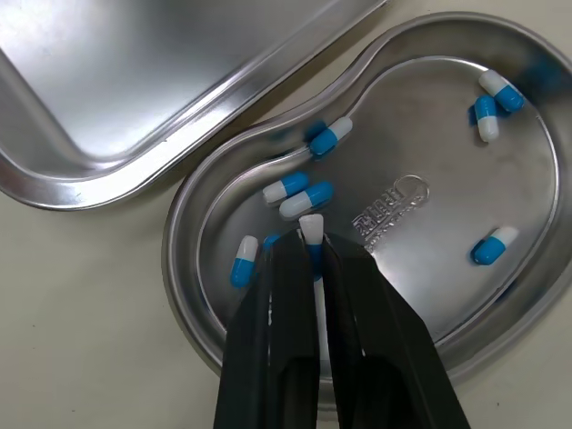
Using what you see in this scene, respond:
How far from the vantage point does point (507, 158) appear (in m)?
0.156

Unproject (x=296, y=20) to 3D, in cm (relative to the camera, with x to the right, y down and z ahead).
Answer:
(0.5, -9.6, 17.6)

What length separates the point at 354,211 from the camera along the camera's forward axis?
149 mm

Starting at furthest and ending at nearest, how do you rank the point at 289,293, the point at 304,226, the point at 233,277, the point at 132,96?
the point at 132,96
the point at 233,277
the point at 304,226
the point at 289,293

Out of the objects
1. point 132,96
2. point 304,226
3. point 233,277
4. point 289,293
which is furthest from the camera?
point 132,96

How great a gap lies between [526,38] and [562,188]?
65mm

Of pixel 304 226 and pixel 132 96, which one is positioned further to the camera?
pixel 132 96

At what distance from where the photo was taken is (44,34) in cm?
17.4

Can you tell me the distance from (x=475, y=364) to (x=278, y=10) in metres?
0.177

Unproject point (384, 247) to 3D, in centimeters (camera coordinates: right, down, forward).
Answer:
(4.1, 1.4, 14.8)

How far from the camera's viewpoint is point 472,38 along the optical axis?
0.151m

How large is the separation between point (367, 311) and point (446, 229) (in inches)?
3.96

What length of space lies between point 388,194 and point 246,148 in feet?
0.206

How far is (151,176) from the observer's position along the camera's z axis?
0.429ft

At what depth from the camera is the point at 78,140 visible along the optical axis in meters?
0.160

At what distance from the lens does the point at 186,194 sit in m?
0.131

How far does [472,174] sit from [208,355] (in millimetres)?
132

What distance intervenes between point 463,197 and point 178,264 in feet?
0.399

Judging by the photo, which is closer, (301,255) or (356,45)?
(301,255)

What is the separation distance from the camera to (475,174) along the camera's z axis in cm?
15.6

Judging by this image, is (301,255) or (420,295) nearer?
(301,255)

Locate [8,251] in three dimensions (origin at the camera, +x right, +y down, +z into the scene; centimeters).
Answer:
(-12.0, 1.6, 15.2)

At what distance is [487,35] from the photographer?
0.148 meters
